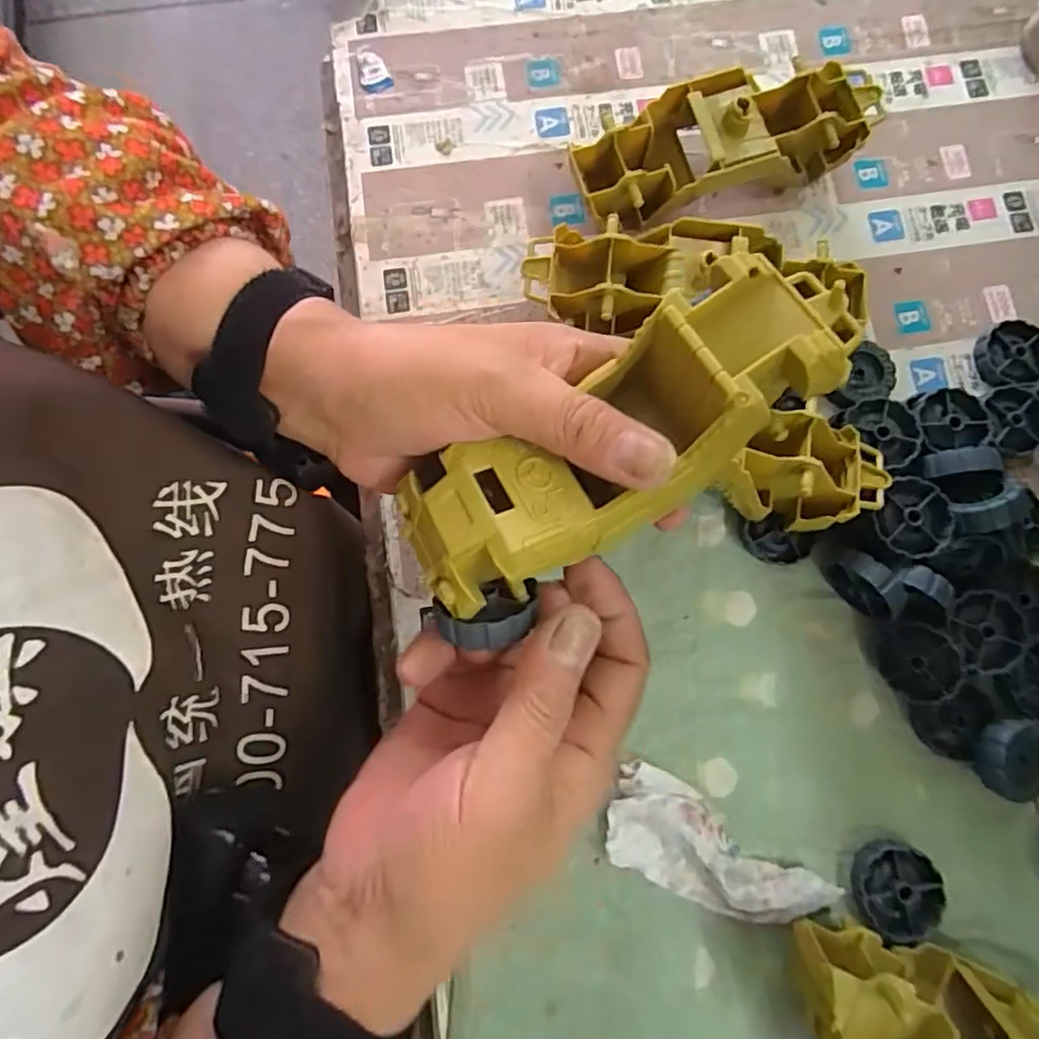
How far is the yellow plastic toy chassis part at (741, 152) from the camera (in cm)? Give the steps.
Opposite edges: (575, 182), (880, 94)
True size: about 18.1 cm
Size in pixels = sqrt((880 - 575)^2 + (182 - 94)^2) = 317 px
Focal length: about 630 px
Distance = focal length * true size / size in pixels = 630 * 18.1 / 317 = 36.0 cm
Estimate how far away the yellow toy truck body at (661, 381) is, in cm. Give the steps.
Opposite edges: (428, 588), (813, 298)
True size: about 16.7 cm
Size in pixels = sqrt((813 - 428)^2 + (588 - 298)^2) = 482 px
Distance = focal length * true size / size in pixels = 630 * 16.7 / 482 = 21.8 cm
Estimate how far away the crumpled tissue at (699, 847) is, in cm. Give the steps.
Opposite edges: (610, 799), (839, 906)
True size: about 11.9 cm
Size in pixels = sqrt((839 - 610)^2 + (906 - 799)^2) = 253 px
Distance = focal length * true size / size in pixels = 630 * 11.9 / 253 = 29.6 cm
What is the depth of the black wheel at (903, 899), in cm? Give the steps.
Opposite edges: (889, 838), (889, 947)
True size: about 5.1 cm
Size in pixels = 947 - 838 = 109 px
Distance = focal length * true size / size in pixels = 630 * 5.1 / 109 = 29.5 cm
